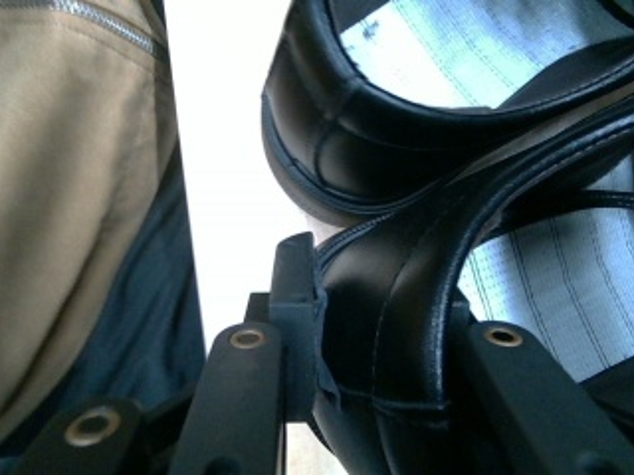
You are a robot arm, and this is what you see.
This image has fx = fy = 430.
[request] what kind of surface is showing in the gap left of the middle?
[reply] a plain white surface
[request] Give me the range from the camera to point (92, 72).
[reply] 21.9cm
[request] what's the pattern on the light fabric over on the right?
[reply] it has thin dark stripes running along it.
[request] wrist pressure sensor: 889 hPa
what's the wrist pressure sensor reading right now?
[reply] it's reading 889 hPa.
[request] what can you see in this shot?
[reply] there's a pair of black shoes, black gripper fingers, some tan fabric with a zipper, dark fabric and a striped pale cloth.
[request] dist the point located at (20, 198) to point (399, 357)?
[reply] 20.0cm
